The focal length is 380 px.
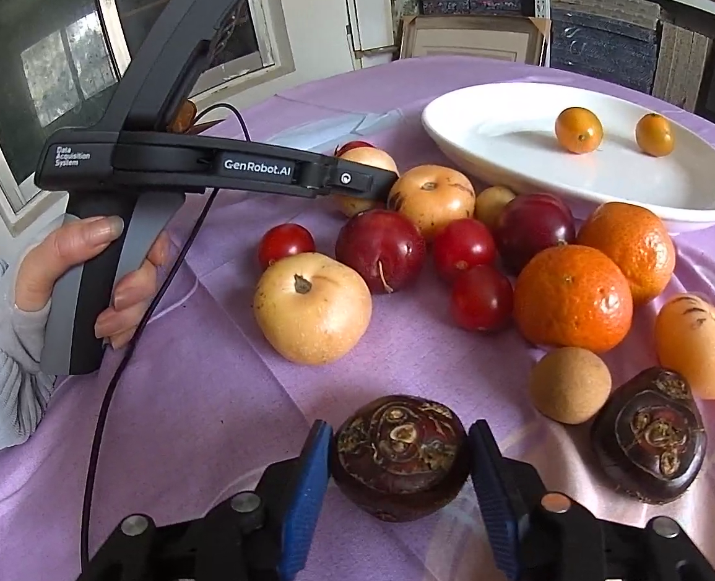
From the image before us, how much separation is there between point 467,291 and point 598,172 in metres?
0.18

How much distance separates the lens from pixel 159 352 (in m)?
0.18

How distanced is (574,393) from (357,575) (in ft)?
0.30

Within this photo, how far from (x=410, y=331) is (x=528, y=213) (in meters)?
0.07

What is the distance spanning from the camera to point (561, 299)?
11.2 centimetres

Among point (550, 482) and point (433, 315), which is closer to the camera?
point (550, 482)

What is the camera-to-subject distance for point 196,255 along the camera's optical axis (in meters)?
0.24

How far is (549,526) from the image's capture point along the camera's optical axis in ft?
0.20

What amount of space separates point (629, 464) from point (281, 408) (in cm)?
12.8

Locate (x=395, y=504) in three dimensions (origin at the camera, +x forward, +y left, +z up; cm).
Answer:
(9.2, -0.9, -5.8)

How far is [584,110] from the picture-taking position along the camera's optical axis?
232 mm

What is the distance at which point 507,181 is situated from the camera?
18.6cm

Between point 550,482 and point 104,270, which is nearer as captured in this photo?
point 550,482

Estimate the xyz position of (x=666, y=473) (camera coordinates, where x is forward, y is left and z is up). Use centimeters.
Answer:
(7.4, -9.0, -5.1)

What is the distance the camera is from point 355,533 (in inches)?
4.13

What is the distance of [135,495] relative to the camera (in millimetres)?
125

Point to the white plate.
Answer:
(707, 202)

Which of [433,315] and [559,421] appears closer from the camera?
[559,421]
